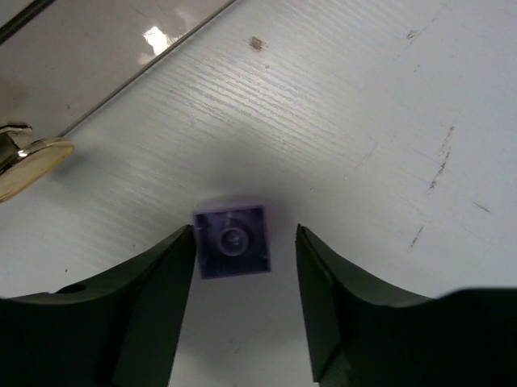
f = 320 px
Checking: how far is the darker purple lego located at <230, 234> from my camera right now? about 0.141 metres
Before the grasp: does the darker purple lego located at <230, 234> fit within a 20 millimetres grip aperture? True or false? false
